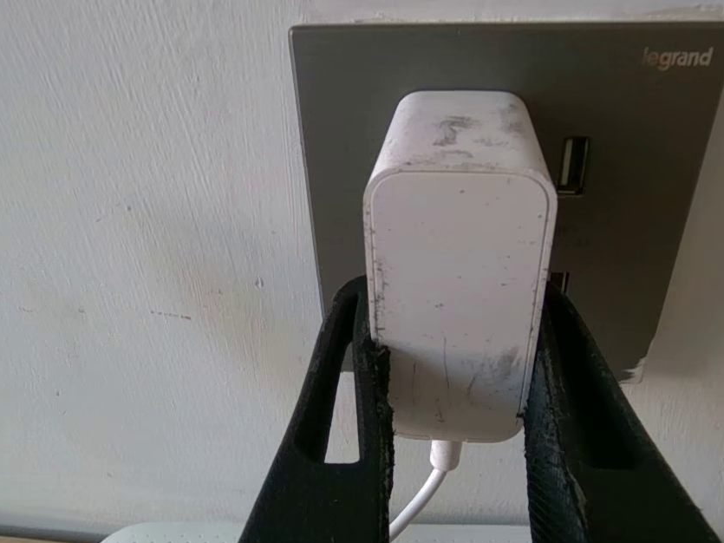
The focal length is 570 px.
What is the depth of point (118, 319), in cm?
18.6
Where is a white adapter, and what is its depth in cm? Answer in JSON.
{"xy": [459, 251], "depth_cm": 9.7}
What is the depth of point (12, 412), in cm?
21.8
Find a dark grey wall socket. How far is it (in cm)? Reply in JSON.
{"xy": [651, 173], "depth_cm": 12.9}
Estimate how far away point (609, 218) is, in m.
0.135
